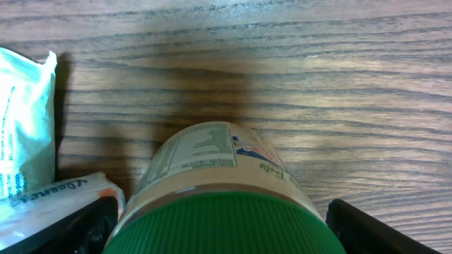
<question>Please report the distance between the fingertips and the teal plastic packet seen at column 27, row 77. In cm, please. No need to be exact.</question>
<answer>approx. 9 cm</answer>
